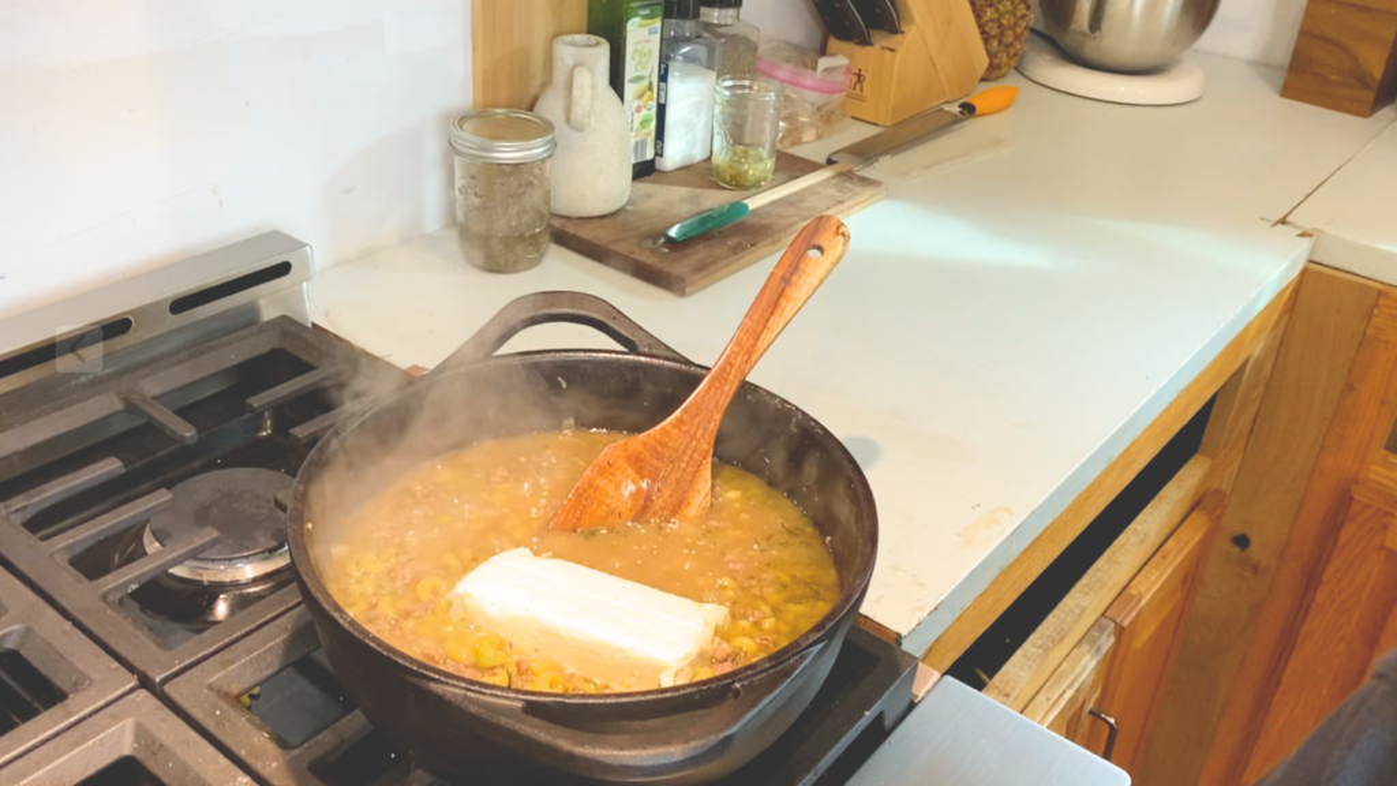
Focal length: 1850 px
the depth at the point at (399, 19)? I need it in cm. Reply in plain English.
=> I'd estimate 124.1 centimeters.
In three-dimensional space, how far apart are the white ceramic pitcher seen at (585, 130) and the block of cream cheese seen at (588, 618)? I need it in cm. Reply in plain English.
=> Best guess: 51.7 centimeters.
Between the mason jar with lid seen at (502, 187) and the wooden spoon, which is at greater depth? Reply in plain English.
=> That would be the mason jar with lid.
Relative to the camera, is the white ceramic pitcher farther off than the block of cream cheese seen at (588, 618)?
=> yes
need distance the point at (399, 19) to the wooden spoon seen at (693, 429)
I need it in cm. Reply in plain English.
=> Roughly 41.9 centimeters.
Could you tell me how far apart the point at (1292, 601) and the mason jar with lid seen at (502, 187) really are? I need it in cm. Reply in plain English.
=> approx 79.1 centimeters
How far are the point at (741, 587) and the point at (148, 359) from each other? I need it in cm. Reply in plain English.
=> I'd say 41.9 centimeters.
What's the camera-distance offset of the point at (1292, 601) beyond the point at (741, 587)? I need it in cm. Reply in plain English.
=> About 63.7 centimeters.
